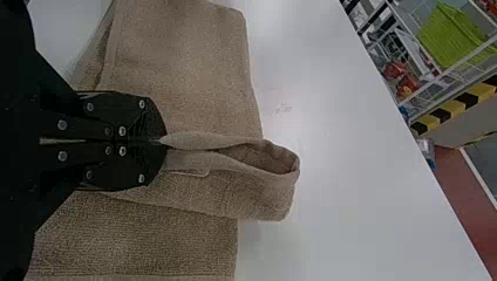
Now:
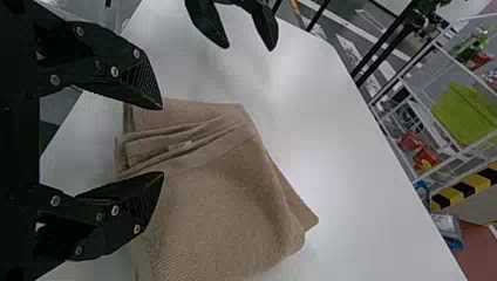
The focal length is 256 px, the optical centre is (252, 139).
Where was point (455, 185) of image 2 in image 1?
[433, 112]
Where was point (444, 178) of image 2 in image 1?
[423, 103]
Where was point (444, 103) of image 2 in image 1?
[430, 26]
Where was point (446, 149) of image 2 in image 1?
[427, 76]
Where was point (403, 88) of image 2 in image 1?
[391, 16]
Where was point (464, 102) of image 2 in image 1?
[450, 23]
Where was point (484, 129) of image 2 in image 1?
[466, 49]
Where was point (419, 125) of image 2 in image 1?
[404, 55]
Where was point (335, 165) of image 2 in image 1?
[314, 68]
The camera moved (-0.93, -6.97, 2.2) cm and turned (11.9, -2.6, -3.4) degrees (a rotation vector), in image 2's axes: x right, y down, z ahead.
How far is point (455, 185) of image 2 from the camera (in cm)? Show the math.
Same point in image 1: (433, 112)
Lens distortion: small
Without the rotation = (433, 112) rotated by (-11.9, 2.6, 3.4) degrees = (452, 177)
Disparity in y = 177 - 185 = -8 px, too small to triangulate
Estimated depth ≈ 193.2 cm
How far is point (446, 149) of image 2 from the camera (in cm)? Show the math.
Same point in image 1: (427, 76)
Lens distortion: small
Without the rotation = (427, 76) rotated by (-11.9, 2.6, 3.4) degrees = (442, 140)
Disparity in y = 140 - 149 = -9 px, too small to triangulate
Estimated depth ≈ 177.6 cm
